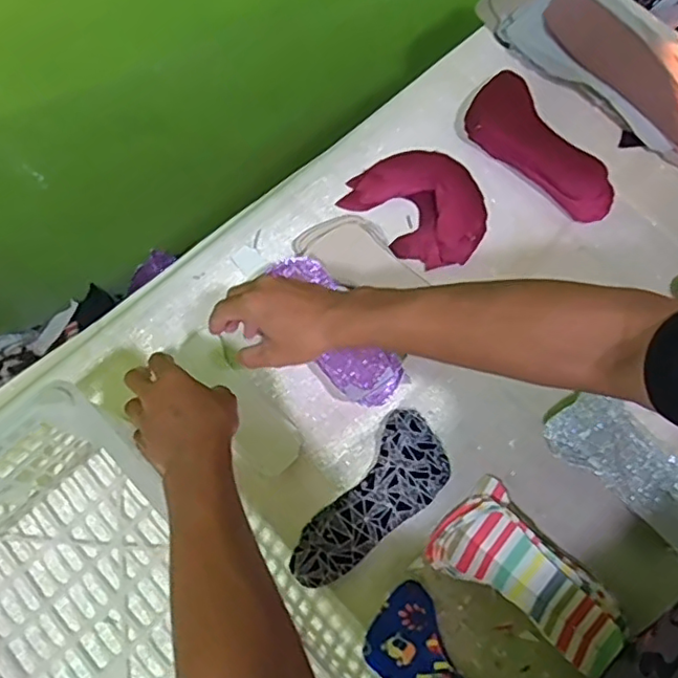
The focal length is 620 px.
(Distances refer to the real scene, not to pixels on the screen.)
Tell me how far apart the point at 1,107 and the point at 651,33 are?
878mm

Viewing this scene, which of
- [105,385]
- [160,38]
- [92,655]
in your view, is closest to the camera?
[92,655]

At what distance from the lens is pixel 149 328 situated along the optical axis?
26.61 inches

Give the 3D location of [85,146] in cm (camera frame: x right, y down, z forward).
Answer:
(-41.1, -31.7, 103.8)

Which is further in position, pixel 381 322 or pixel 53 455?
pixel 53 455

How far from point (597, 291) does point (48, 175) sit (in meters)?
0.969

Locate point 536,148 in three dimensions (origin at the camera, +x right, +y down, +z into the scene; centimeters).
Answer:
(22.5, -21.7, 68.5)

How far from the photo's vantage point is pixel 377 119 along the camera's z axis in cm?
75.1

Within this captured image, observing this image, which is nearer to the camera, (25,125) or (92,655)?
(92,655)

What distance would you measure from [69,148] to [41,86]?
0.141 m

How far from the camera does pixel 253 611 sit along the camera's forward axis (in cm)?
36.4

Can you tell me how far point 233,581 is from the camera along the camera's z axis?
37.1cm

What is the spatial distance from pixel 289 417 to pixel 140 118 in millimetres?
626

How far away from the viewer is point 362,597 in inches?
22.85

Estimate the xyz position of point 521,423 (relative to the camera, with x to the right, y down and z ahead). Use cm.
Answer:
(18.7, 8.6, 62.4)

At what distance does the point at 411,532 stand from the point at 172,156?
0.819m

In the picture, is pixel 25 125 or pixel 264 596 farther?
pixel 25 125

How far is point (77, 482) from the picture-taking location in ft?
2.054

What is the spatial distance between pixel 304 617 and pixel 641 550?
0.325 meters

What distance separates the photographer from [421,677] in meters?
0.555

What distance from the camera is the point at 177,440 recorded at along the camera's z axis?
484mm

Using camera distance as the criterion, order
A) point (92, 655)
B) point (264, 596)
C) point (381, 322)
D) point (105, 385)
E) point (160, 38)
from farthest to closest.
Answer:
point (160, 38)
point (105, 385)
point (92, 655)
point (381, 322)
point (264, 596)

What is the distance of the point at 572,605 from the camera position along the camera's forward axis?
542mm
